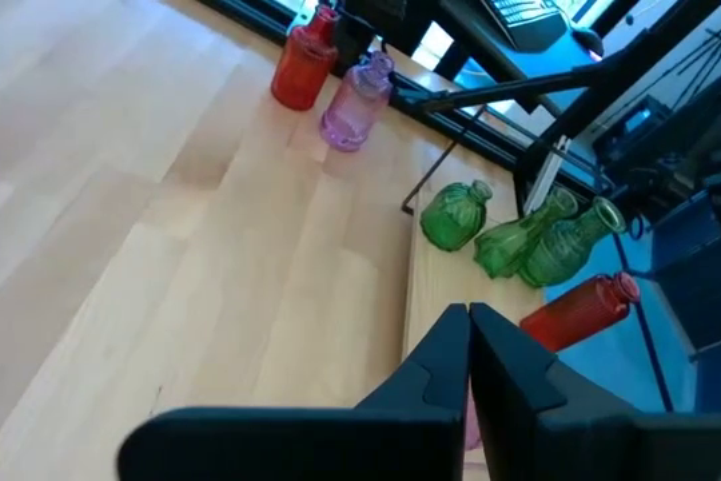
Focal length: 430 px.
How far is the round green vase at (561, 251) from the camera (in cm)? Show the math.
Real size ~ 13.5 cm
Edges: (527, 282), (613, 205)
Size in the image = sqrt((613 - 527)**2 + (282 - 205)**2) = 115 px
Depth = focal length * real size / size in the image = 430 * 13.5 / 115 = 50.5 cm
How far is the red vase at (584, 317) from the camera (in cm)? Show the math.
Real size ~ 4.8 cm
Edges: (570, 291), (593, 333)
Size in the image = sqrt((593 - 570)**2 + (333 - 291)**2) = 48 px
Depth = focal length * real size / size in the image = 430 * 4.8 / 48 = 43.0 cm
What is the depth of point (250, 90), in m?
0.540
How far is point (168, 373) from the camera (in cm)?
33.1
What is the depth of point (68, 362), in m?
0.302
